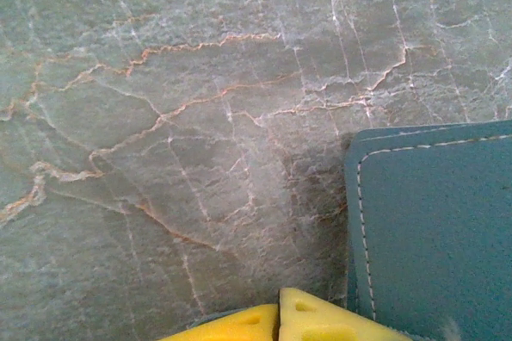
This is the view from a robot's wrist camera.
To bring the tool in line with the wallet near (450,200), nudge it right.
